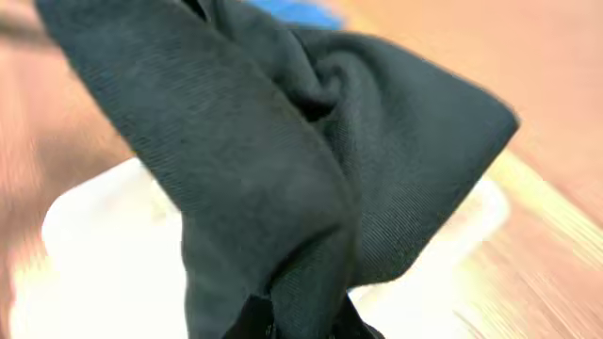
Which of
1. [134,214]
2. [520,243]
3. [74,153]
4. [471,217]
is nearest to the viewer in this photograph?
[471,217]

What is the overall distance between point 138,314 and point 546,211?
59.5 centimetres

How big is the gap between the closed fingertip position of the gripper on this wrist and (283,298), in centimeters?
2.7

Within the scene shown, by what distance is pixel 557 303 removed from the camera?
0.40m

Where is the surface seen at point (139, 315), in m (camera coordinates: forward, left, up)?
(0.380, 0.199, -0.185)

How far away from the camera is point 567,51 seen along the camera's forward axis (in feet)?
1.28

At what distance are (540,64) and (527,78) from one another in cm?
2.6

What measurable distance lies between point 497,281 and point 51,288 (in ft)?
1.93

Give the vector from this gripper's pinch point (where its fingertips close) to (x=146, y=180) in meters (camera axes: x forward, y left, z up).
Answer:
(0.260, 0.177, 0.021)

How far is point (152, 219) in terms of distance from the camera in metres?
0.41

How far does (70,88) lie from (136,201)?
358mm

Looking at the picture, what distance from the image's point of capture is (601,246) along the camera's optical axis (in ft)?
1.43

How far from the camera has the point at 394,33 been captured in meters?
0.61

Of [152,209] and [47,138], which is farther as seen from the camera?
[47,138]

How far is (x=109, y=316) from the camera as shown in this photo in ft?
1.24

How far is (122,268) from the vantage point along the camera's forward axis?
1.330 ft

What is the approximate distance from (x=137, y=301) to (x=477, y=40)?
0.62 metres

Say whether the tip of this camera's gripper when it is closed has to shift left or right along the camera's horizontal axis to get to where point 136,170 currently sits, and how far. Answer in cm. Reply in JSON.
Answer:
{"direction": "left", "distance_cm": 18.0}

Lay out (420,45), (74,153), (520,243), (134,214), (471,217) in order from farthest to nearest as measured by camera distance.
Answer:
(420,45)
(74,153)
(520,243)
(134,214)
(471,217)

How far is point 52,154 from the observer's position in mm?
493

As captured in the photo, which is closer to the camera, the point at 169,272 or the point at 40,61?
the point at 169,272

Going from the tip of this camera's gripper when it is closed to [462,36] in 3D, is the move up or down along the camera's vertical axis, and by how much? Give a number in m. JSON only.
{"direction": "up", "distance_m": 0.251}

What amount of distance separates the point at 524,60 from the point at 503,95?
0.06m

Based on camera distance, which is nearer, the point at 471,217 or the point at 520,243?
the point at 471,217

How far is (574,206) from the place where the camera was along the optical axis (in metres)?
0.47

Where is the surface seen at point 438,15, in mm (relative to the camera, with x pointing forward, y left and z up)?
(514, -237, 259)

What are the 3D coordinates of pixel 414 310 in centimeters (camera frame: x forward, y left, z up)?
(38.9, -14.8, -18.2)
